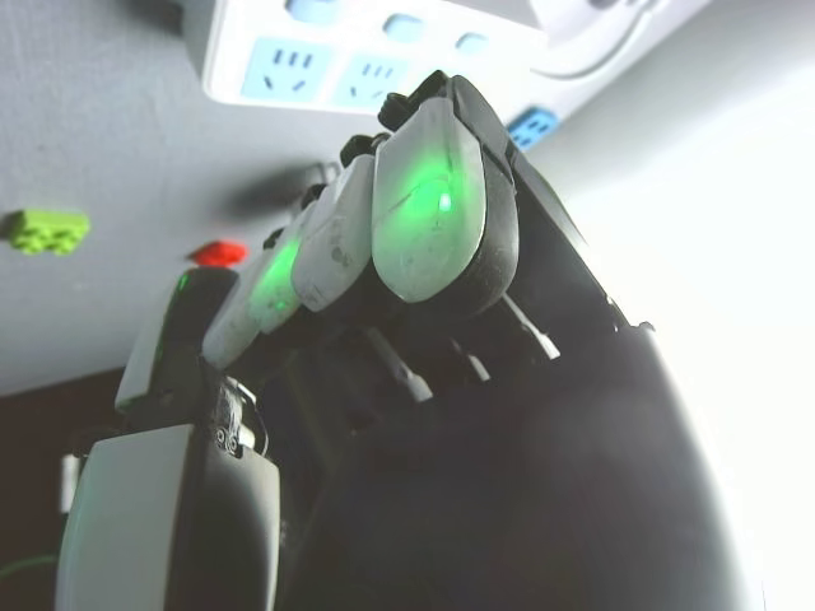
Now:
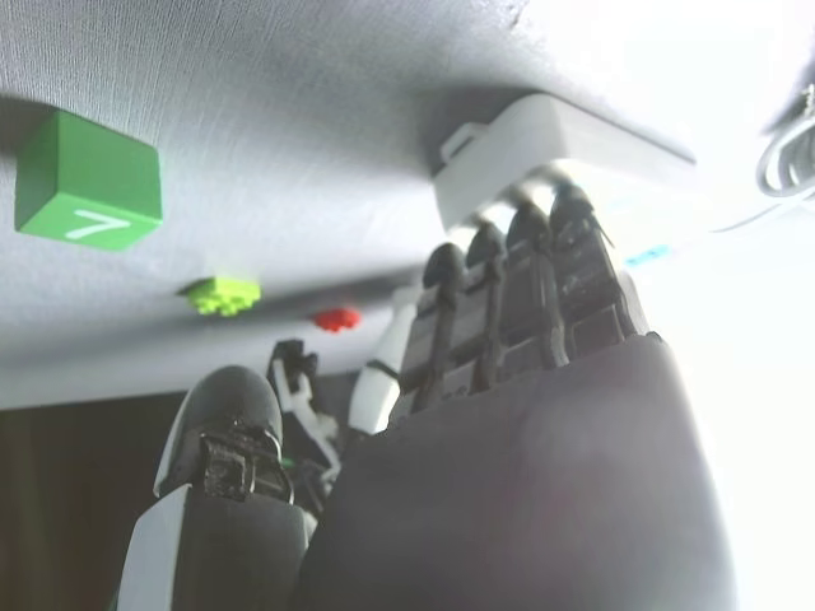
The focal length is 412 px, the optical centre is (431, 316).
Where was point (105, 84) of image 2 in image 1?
out of view
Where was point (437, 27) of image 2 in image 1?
out of view
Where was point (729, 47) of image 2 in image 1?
out of view
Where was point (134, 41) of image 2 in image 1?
out of view
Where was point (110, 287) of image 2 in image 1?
out of view
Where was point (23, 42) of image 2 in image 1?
out of view
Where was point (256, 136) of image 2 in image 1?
out of view
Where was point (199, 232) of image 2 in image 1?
out of view
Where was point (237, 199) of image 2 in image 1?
out of view
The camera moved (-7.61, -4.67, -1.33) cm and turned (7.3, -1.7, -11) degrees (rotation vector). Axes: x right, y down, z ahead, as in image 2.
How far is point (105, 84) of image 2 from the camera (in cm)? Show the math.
In image 1: out of view, so can't triangulate
Depth ≈ 12.4 cm
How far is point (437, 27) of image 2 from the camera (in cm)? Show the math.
In image 1: out of view, so can't triangulate
Depth ≈ 13.3 cm
